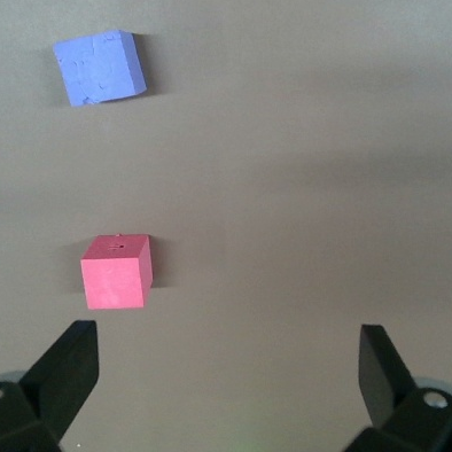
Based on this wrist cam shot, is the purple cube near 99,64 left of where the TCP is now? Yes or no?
Yes.
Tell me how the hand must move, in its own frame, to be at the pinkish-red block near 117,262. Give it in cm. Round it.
The gripper should go 13 centimetres left, 5 centimetres down and 29 centimetres forward.
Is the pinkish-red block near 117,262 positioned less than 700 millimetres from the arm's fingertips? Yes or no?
Yes.
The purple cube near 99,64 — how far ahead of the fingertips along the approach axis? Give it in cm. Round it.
Something like 25 centimetres.
